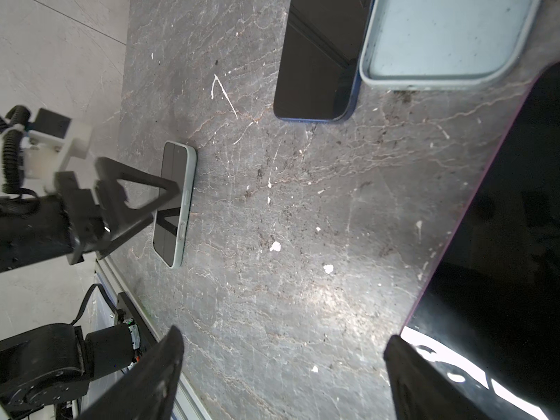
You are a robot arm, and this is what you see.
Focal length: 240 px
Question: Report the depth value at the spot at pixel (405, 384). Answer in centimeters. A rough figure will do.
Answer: 8

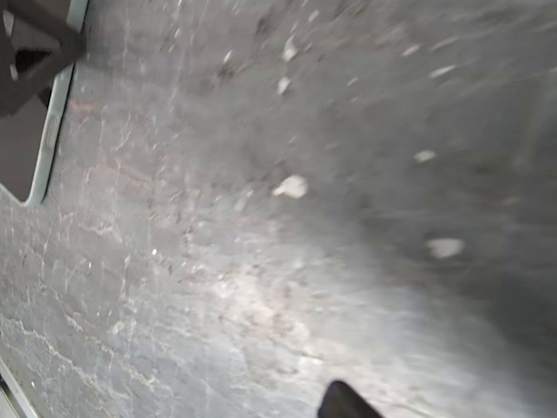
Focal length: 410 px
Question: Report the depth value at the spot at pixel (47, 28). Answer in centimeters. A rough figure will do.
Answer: 18

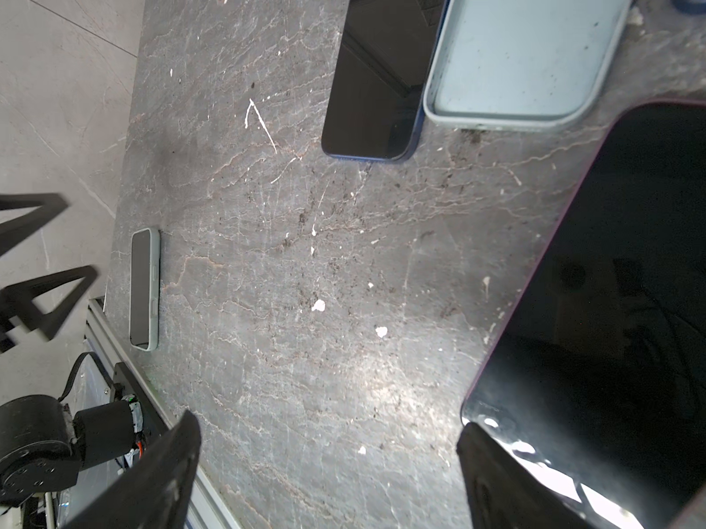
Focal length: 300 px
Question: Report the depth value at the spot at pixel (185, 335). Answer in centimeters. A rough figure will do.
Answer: 32

